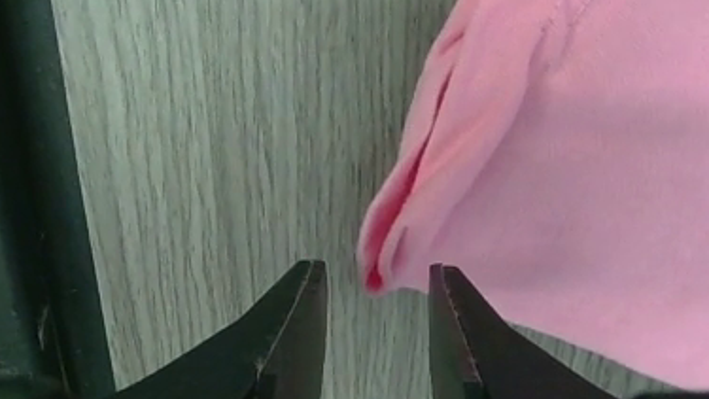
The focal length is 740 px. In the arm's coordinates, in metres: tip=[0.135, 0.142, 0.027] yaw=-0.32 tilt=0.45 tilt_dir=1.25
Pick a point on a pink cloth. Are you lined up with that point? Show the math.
Pink cloth: at (696, 140)
Spot straight below the gripper: (373, 255)
Error right in the picture: about 0.066 m
Error up in the picture: about 0.025 m
Picture right, in the arm's axes = (cos(yaw), sin(yaw)) = (cos(-0.32), sin(-0.32)) = (0.949, -0.315)
Picture up, in the arm's axes = (-sin(yaw), cos(yaw)) = (0.315, 0.949)
Move = error right * picture right + error up * picture up = 0.066 * (0.949, -0.315) + 0.025 * (0.315, 0.949) = (0.071, 0.003) m
Target = tip + move = (0.135, 0.142) + (0.071, 0.003) = (0.206, 0.145) m
Length of the move = sqrt(0.071^2 + 0.003^2) = 0.071 m
Lined up (within 0.02 m)? 0.071 >= 0.02, so no
